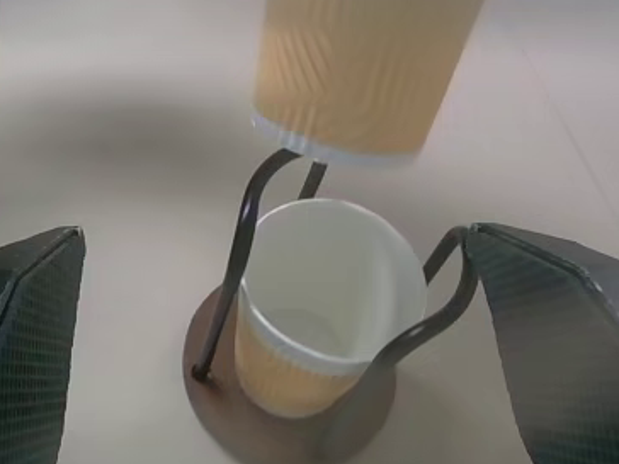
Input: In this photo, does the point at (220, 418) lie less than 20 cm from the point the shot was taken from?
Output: No.
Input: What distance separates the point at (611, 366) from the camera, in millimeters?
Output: 74 mm.
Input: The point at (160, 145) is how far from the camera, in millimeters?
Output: 395 mm.
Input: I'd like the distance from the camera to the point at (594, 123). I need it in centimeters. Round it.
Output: 49 cm.
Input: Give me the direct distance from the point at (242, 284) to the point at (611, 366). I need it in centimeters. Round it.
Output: 18 cm.
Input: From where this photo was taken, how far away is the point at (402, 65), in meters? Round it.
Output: 0.18 m.
